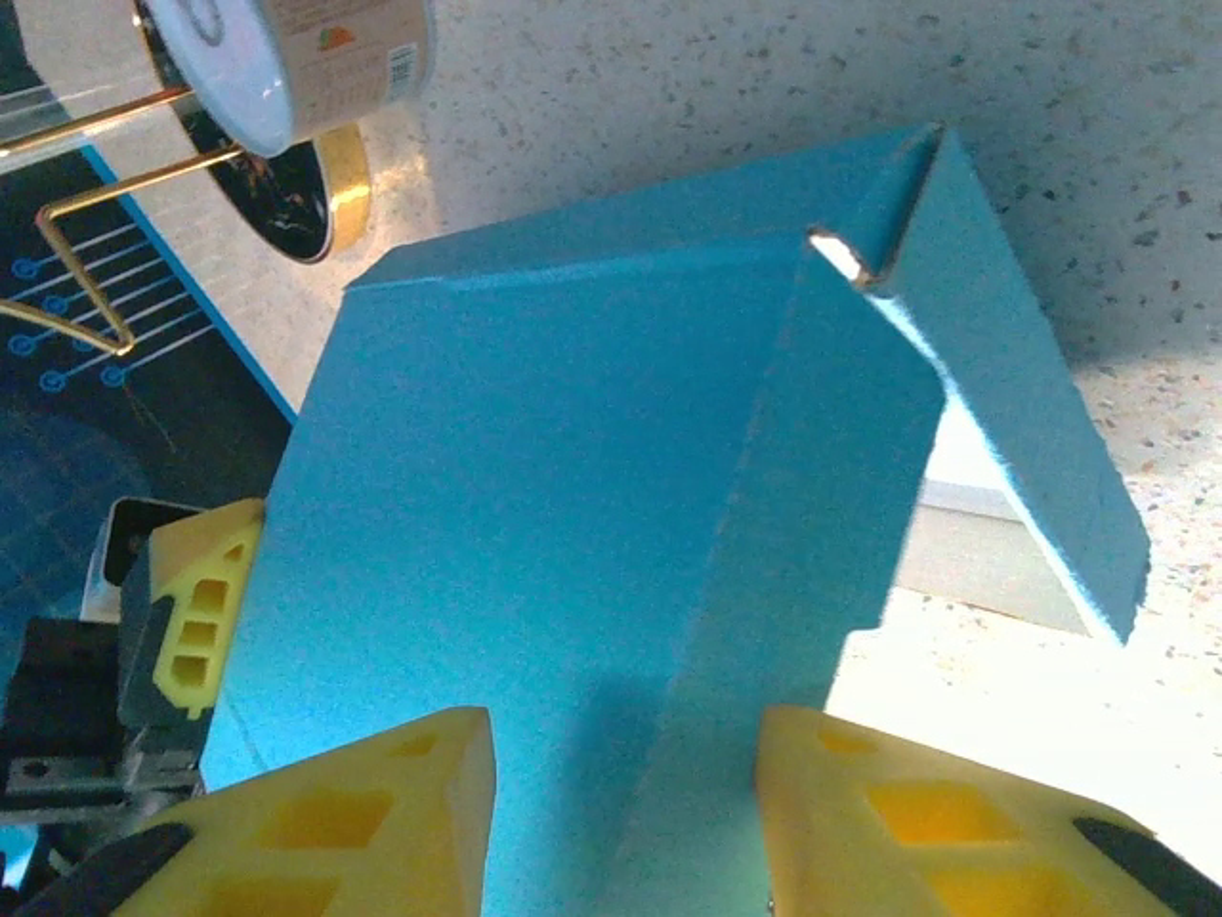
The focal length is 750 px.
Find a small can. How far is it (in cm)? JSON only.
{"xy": [281, 71], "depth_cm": 22.9}
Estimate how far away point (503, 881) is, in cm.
10.1
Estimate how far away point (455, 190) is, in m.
0.308
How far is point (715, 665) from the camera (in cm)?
9.3
